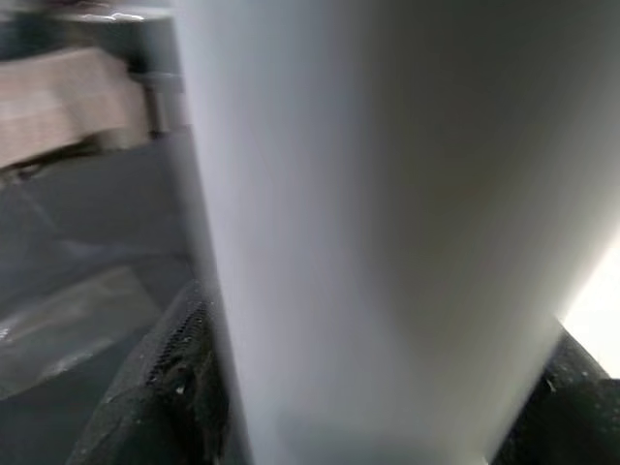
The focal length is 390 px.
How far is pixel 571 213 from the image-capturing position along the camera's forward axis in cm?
5.0

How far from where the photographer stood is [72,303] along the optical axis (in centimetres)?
28.4

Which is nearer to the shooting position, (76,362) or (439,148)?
(439,148)

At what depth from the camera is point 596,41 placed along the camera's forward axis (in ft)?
0.137

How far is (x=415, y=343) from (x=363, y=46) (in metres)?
0.042

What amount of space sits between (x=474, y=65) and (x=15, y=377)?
0.947 ft

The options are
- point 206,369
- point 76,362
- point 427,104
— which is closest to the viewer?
point 427,104

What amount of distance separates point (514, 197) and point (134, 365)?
62 mm

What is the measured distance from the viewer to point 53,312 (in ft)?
0.908

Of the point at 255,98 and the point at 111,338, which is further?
the point at 111,338

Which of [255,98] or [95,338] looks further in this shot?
[95,338]

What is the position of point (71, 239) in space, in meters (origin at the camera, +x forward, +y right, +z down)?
(0.351, -0.211, 0.008)

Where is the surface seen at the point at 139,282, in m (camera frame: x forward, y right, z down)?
(0.302, -0.129, 0.040)

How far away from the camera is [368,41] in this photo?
0.135 feet

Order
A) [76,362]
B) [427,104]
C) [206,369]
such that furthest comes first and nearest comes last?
[76,362] > [206,369] > [427,104]

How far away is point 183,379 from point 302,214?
0.109ft

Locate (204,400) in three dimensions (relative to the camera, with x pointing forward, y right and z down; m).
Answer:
(0.064, -0.017, 0.028)

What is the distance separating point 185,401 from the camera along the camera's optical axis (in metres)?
0.061

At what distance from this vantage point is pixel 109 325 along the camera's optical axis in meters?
0.265

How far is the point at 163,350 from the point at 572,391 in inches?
2.57

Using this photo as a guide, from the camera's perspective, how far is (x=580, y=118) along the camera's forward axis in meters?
0.044

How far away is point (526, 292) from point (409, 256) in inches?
0.74

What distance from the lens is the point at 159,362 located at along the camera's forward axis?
0.064 m
